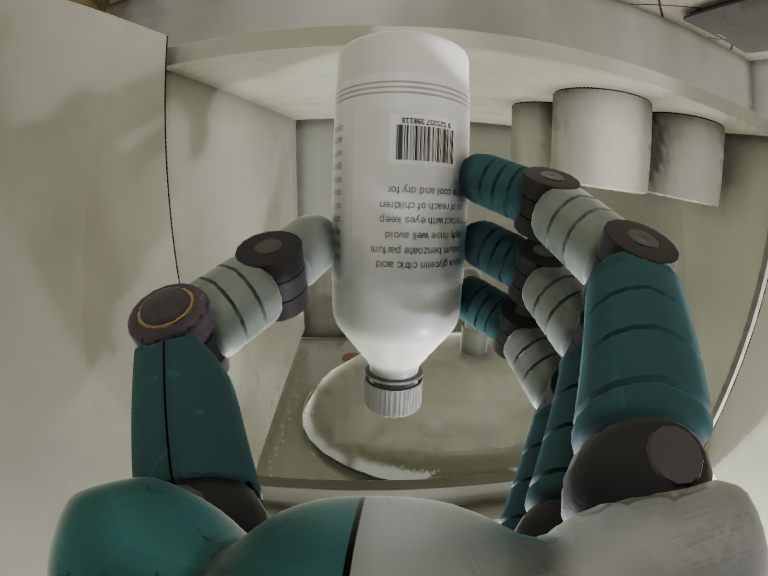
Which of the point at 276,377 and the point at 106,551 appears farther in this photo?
the point at 276,377

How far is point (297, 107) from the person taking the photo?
21.63 inches

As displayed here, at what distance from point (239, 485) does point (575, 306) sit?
13.1 cm

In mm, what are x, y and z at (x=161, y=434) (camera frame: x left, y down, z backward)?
(59, 39, -84)

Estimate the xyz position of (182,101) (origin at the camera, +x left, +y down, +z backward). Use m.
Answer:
(0.171, -0.158, -0.268)

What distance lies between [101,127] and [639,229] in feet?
0.85

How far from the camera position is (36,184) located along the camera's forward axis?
0.12 meters

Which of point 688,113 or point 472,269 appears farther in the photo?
point 472,269

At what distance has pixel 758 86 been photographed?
650 mm

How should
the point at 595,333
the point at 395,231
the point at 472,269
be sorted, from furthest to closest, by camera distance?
the point at 472,269, the point at 395,231, the point at 595,333

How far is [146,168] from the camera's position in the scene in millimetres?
209

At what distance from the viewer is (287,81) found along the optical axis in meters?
0.35

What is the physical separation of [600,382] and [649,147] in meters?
0.36

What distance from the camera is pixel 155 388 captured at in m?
0.10

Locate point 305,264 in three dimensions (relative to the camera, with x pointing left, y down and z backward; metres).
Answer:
(0.036, -0.011, -0.173)

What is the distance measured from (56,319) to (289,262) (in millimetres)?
126

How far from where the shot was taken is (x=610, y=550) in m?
0.04

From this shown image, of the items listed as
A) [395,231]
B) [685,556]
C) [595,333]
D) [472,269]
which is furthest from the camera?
[472,269]

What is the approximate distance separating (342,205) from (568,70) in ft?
0.75

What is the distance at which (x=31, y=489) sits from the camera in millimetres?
107

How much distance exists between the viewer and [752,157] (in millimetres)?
290

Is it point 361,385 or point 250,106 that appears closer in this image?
point 250,106

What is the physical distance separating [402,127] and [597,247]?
9.5 centimetres
